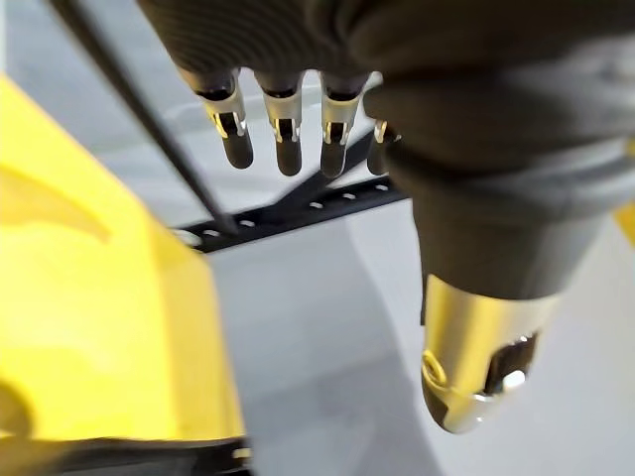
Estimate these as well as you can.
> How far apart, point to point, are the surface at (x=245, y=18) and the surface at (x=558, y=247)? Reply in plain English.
Somewhere around 3.4 in.
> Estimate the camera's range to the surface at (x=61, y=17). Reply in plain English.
Depth: 6.4 in.
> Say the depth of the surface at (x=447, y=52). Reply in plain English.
1.9 in from the camera.
